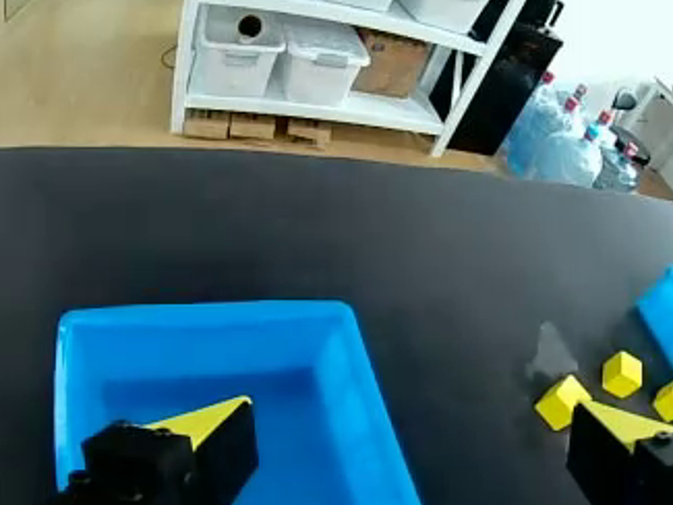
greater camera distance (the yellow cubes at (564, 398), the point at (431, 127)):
point at (431, 127)
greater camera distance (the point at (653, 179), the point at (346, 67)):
point at (653, 179)
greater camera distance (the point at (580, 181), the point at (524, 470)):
point at (580, 181)
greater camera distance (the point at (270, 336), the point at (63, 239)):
point at (63, 239)
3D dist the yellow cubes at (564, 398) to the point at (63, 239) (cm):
41.8
